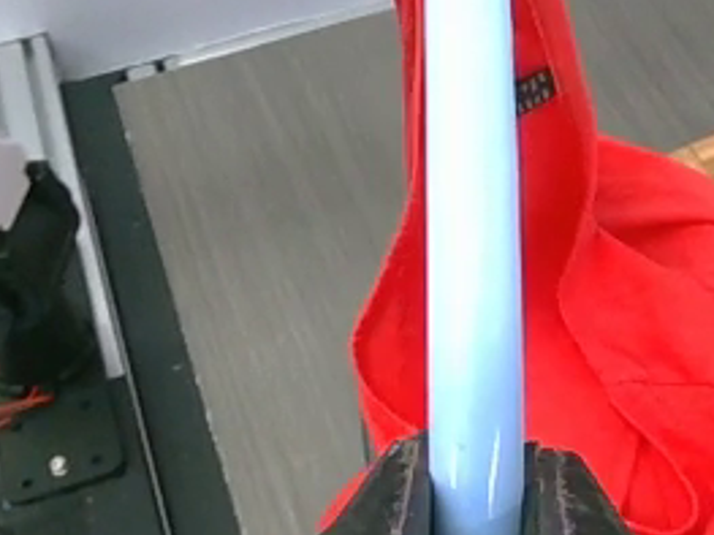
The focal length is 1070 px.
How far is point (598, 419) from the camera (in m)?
0.44
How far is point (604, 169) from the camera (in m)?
0.53
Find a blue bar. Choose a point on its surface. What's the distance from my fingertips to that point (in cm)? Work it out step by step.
Where the fingertips would meet: at (494, 470), depth ≈ 14.9 cm
Blue bar: at (471, 207), depth ≈ 12.7 cm
Forward = object depth − fingertip depth = 12.7 − 14.9 = -2.2 cm
Right of the fingertips ≈ -0.2 cm
Down from the fingertips ≈ -3.4 cm
Straight-line distance = √(forward² + right² + down²) = √((-2.2)² + (-0.2)² + (-3.4)²) = 4.1 cm
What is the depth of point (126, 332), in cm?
68.7
